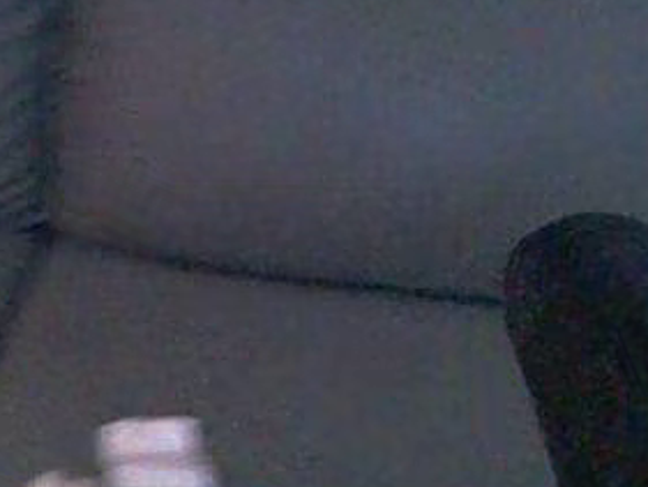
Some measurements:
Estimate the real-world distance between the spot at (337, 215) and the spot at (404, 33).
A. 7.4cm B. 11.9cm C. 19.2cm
B.
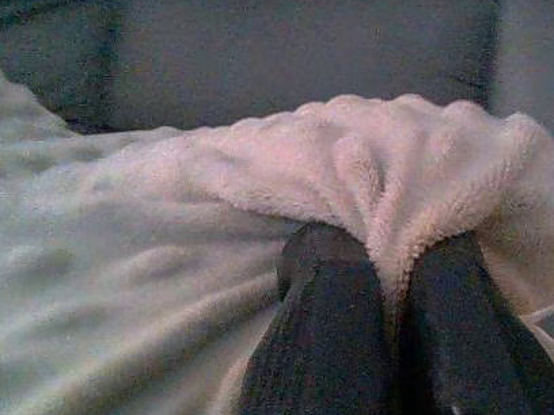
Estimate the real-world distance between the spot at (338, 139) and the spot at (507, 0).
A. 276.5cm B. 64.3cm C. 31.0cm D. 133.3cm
B.
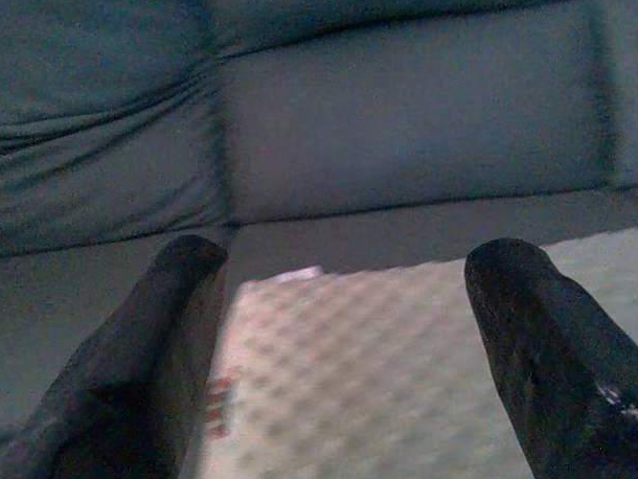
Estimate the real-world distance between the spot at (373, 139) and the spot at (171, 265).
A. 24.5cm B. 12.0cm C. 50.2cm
C.
